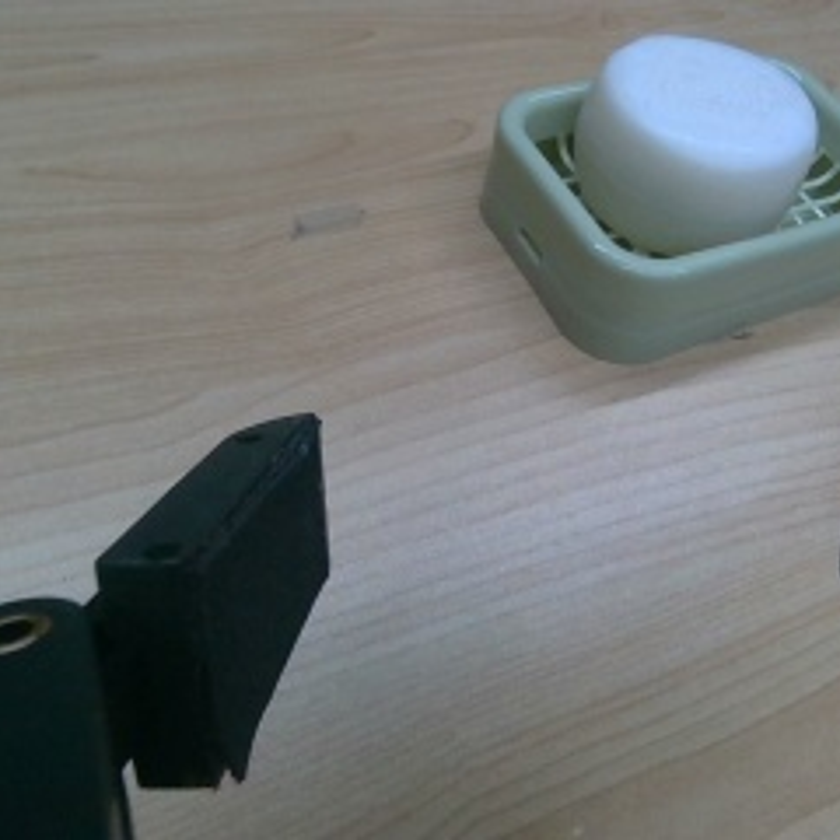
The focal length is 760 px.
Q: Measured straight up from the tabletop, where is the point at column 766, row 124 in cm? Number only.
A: 5.3
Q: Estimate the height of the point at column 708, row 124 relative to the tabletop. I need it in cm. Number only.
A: 5.2
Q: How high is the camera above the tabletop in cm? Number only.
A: 16.5
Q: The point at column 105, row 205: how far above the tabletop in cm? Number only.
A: 0.0
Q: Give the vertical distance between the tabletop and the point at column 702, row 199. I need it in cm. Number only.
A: 4.1
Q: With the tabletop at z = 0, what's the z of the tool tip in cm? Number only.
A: 6.9
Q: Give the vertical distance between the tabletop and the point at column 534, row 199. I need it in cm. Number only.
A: 2.6
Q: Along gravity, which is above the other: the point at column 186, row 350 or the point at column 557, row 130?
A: point at column 557, row 130
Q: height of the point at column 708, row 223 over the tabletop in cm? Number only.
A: 3.5
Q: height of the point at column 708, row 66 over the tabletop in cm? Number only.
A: 5.3
